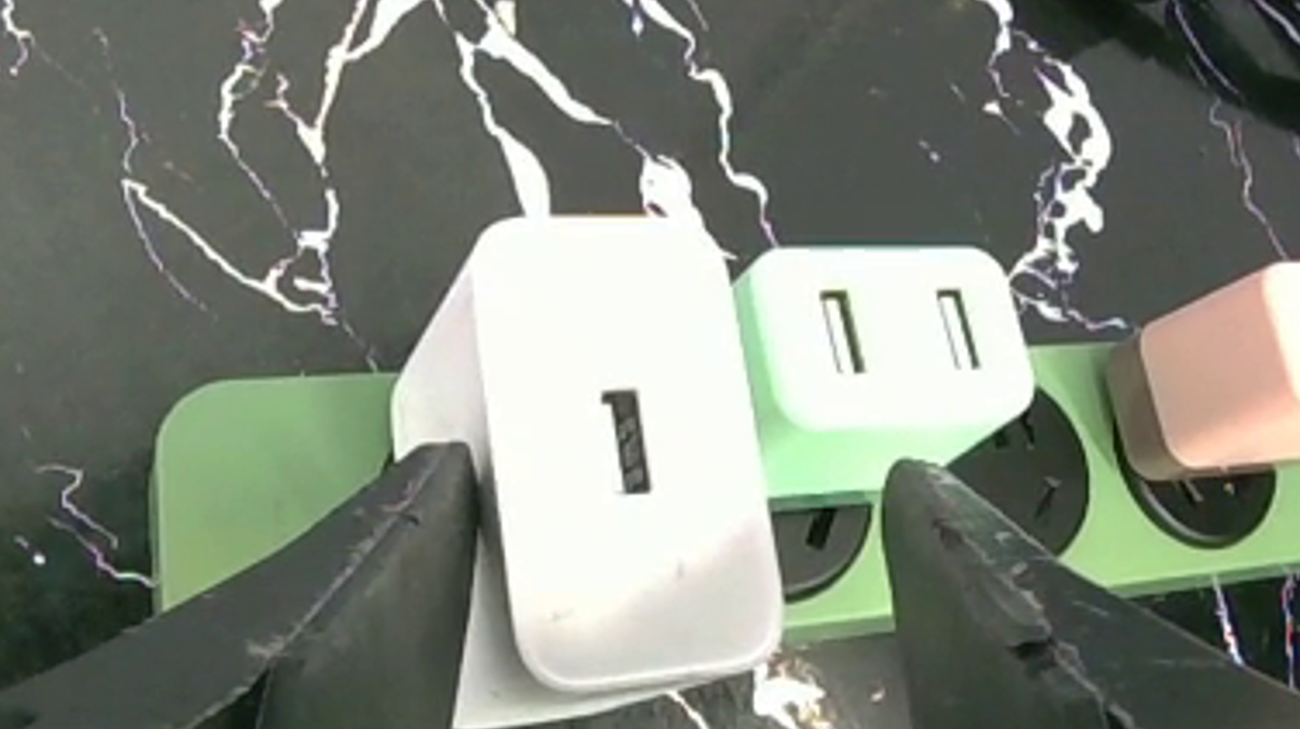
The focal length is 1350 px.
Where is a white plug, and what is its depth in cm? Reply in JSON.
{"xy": [579, 357], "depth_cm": 13.8}
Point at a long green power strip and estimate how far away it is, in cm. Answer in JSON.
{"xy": [264, 454], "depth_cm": 19.2}
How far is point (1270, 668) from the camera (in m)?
0.28
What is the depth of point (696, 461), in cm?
13.7
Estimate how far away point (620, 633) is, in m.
0.13
